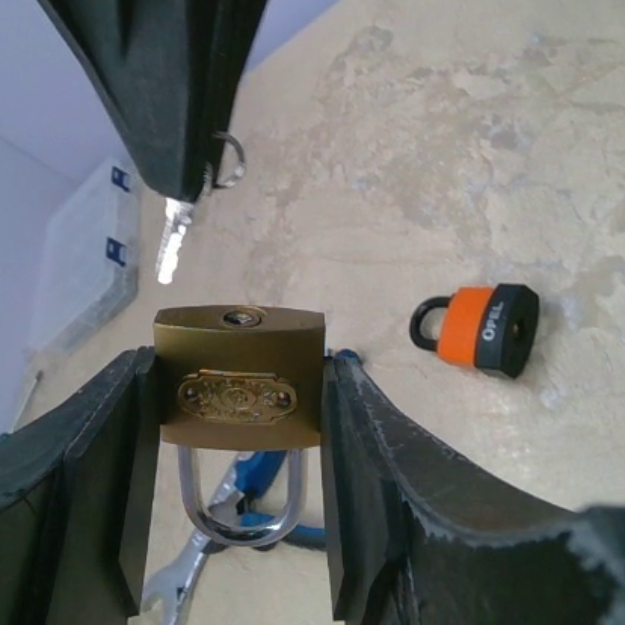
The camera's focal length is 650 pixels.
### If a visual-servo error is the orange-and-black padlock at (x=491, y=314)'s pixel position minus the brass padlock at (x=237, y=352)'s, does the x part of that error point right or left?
Right.

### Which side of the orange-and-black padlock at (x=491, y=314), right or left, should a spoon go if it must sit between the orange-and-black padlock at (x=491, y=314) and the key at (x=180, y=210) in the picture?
Left.

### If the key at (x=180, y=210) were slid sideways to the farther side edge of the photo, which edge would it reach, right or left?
Right.

